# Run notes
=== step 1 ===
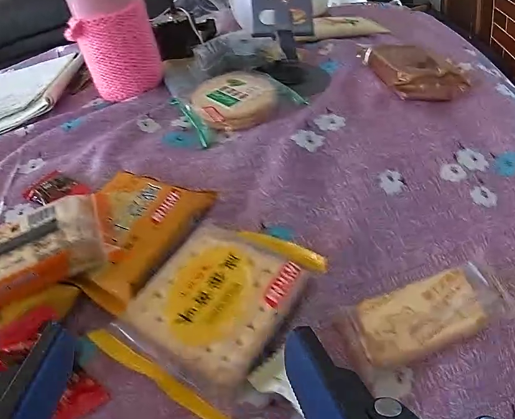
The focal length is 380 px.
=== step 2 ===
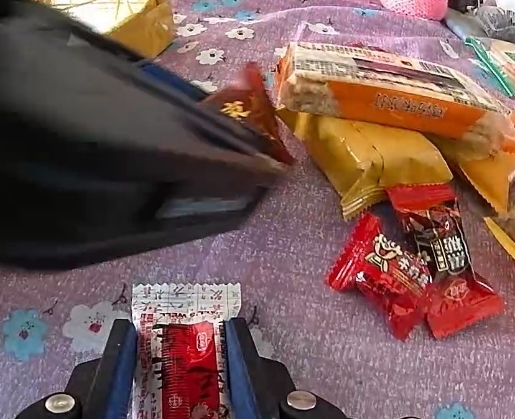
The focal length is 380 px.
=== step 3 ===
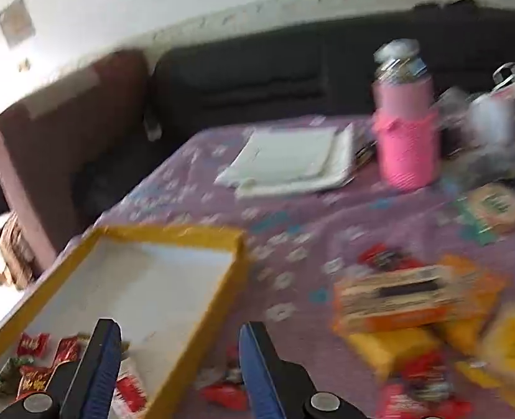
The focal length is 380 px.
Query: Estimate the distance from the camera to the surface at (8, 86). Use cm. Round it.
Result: 231 cm.
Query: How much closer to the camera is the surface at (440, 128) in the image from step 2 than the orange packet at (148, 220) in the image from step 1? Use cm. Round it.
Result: 6 cm.
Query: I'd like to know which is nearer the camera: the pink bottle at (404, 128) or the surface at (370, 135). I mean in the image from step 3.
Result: The pink bottle at (404, 128).
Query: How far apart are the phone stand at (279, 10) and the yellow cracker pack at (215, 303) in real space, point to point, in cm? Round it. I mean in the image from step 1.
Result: 28 cm.
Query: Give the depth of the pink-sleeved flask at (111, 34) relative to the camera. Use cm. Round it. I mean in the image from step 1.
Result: 32 cm.
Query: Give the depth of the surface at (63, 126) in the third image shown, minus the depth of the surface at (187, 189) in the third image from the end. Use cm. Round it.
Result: 113 cm.
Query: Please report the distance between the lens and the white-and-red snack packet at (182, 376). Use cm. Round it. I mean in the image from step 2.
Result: 11 cm.
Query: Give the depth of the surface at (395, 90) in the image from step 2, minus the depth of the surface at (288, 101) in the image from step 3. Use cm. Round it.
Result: -138 cm.
